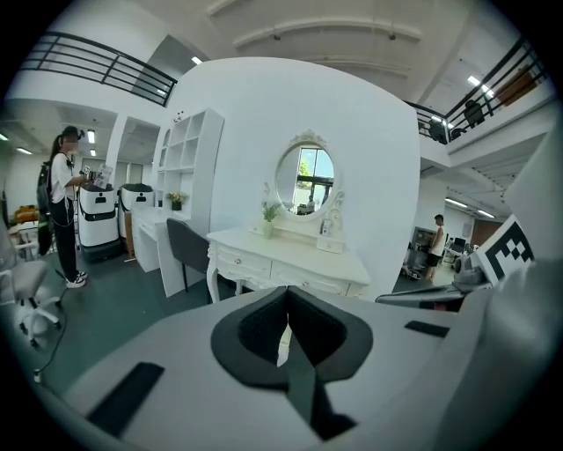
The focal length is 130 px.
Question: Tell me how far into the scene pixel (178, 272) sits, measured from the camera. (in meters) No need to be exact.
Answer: About 1.07 m

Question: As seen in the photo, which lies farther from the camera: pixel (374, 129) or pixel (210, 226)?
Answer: Pixel (210, 226)

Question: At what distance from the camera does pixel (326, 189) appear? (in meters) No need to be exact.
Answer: About 0.96 m

